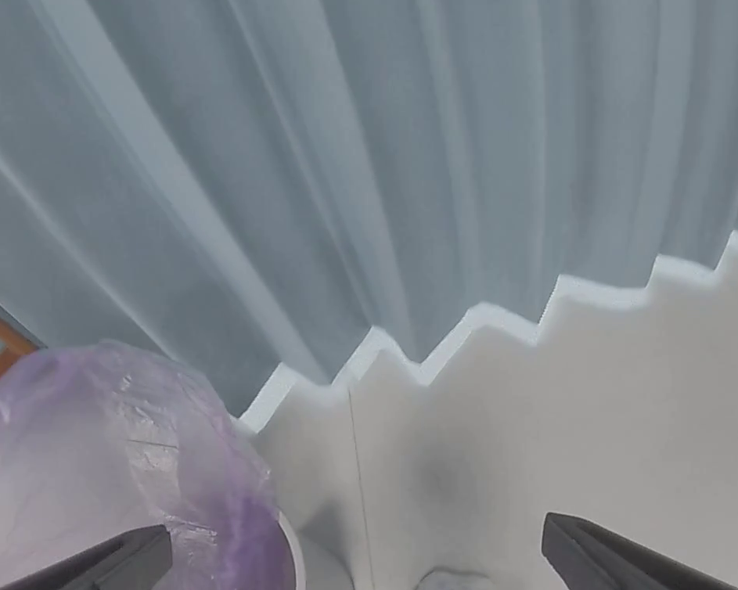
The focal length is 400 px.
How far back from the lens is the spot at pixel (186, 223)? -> The camera is 50.2cm from the spot at pixel (186, 223).
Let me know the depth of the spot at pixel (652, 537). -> 40.2cm.
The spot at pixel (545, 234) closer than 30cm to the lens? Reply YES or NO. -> NO
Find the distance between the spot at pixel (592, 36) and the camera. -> Close to 38.8cm.
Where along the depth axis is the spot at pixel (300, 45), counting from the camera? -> I'd say 36.7cm.
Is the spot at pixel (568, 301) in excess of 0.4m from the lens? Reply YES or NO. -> YES
